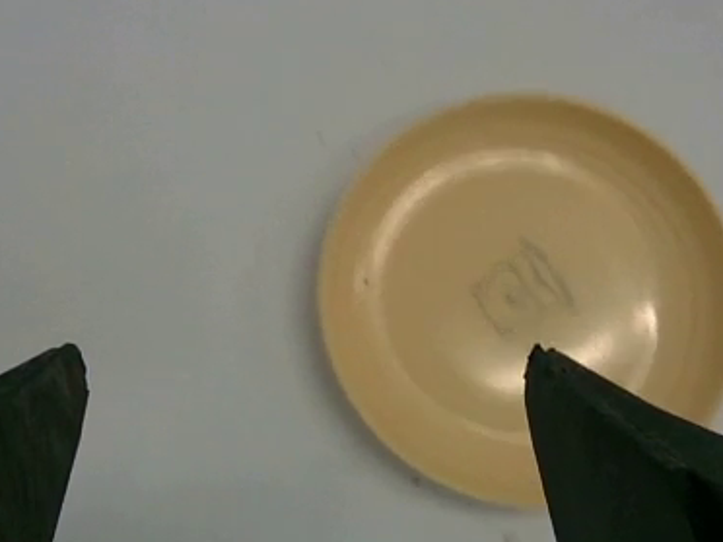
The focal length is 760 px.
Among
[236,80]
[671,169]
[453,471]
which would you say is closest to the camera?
[453,471]

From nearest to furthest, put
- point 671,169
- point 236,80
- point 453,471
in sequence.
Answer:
point 453,471, point 671,169, point 236,80

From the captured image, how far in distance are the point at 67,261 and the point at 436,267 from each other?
0.184 metres

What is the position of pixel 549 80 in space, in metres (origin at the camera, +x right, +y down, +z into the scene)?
(0.098, -0.099, 0.399)

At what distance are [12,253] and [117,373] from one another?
83 millimetres

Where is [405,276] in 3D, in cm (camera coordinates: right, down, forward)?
(2.1, 0.3, 37.6)

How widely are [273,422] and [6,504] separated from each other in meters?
0.251

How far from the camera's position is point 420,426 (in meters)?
0.357

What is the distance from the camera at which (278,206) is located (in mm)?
383

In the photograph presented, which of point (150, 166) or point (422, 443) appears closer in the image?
point (422, 443)

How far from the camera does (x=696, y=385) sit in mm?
359

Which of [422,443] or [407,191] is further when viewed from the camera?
[407,191]

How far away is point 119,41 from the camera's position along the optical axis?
0.401 m

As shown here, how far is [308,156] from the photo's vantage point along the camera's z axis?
0.389 metres

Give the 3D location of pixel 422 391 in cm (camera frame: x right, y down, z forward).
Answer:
(2.9, 5.7, 36.4)

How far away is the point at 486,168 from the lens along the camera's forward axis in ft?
1.272

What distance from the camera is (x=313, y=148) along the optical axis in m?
0.390

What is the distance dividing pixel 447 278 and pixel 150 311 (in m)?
0.147

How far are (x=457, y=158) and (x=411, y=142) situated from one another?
0.027m

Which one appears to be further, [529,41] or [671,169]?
[529,41]

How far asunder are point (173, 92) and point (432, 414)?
0.692ft

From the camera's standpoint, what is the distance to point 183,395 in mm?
363

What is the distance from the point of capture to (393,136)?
1.286ft
